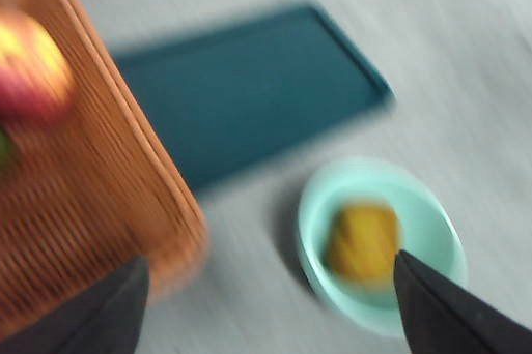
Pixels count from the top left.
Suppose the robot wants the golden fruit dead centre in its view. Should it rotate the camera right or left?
Right

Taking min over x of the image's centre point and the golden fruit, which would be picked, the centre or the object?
The centre

